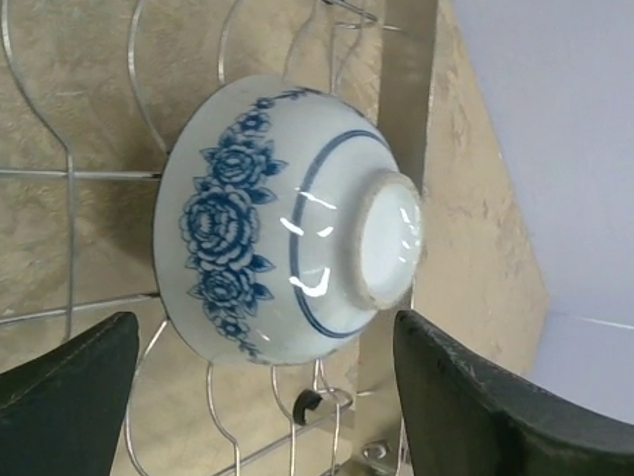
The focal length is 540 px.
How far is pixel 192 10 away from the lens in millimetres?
237

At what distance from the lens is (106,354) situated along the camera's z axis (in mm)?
119

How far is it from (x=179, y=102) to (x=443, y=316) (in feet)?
1.233

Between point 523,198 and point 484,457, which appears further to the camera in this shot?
point 523,198

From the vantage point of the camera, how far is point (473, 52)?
19.63 inches

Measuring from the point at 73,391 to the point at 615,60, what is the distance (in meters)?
0.499

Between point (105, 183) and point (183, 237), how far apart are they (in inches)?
2.54

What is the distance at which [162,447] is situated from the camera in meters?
0.259

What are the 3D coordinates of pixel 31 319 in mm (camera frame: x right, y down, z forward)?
(-106, 30, 196)

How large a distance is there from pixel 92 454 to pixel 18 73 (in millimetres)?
132

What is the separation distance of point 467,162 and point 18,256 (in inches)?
17.12

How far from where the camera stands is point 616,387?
0.861 metres

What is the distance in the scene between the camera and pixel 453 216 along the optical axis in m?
0.521

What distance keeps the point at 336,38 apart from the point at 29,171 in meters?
0.208

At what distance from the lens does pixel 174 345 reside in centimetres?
25.7

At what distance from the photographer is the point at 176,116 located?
23.8 cm

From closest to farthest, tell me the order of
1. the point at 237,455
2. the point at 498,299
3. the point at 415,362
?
1. the point at 415,362
2. the point at 237,455
3. the point at 498,299

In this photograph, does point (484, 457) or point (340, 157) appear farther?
point (340, 157)

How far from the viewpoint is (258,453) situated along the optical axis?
31.8 cm

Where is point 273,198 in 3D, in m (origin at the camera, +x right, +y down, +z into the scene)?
(-0.013, -0.012, 0.164)

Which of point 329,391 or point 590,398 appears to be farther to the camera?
point 590,398

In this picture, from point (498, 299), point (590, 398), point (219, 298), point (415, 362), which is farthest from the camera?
point (590, 398)

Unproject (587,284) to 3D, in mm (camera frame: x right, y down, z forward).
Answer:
(403, 69, 821)
